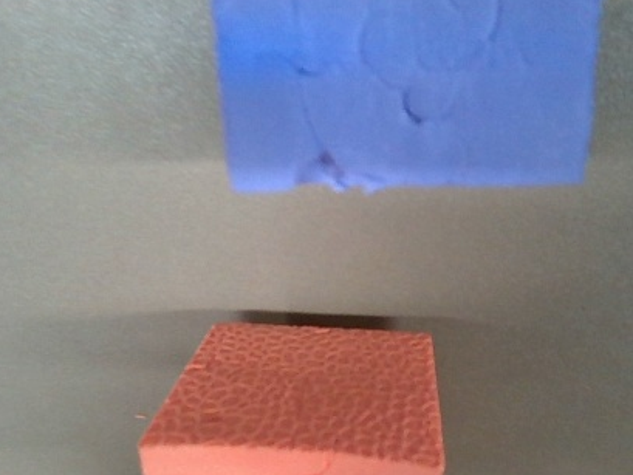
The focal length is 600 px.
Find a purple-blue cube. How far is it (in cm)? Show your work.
Position in the image: (410, 58)
Edges: (217, 62), (595, 62)
Size in the image = 595 - 217 = 378 px
Real size ≈ 5.9 cm
Depth = focal length × real size / size in the image = 600 × 5.9 / 378 = 9.4 cm
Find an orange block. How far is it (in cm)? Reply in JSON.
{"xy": [299, 446], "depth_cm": 11.0}
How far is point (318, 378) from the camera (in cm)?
13.1
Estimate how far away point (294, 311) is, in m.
0.176
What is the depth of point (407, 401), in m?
0.126
